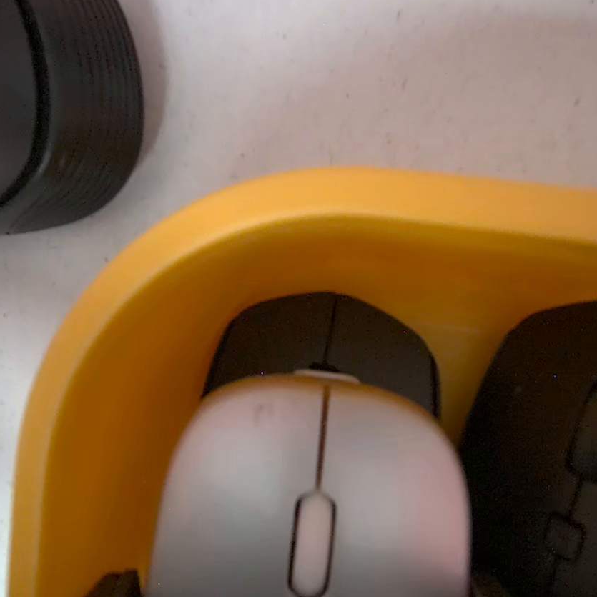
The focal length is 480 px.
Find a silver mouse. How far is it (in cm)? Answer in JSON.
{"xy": [312, 549], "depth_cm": 7.8}
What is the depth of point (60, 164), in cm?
11.5
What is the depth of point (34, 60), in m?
0.108
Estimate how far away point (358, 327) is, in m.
0.106
